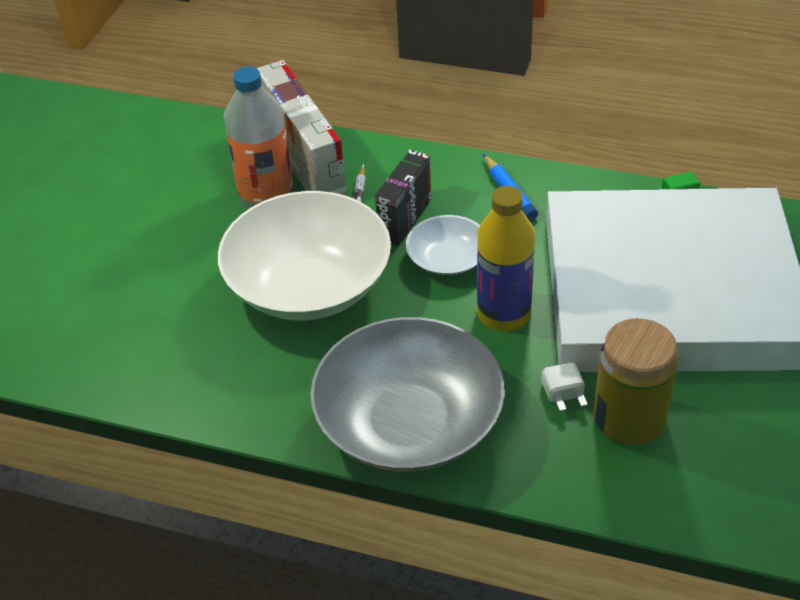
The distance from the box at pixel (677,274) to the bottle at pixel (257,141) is 0.48 m.
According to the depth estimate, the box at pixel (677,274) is 1.26 m from the camera.
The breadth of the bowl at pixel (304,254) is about 0.18 m.
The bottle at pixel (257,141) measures 0.07 m across.
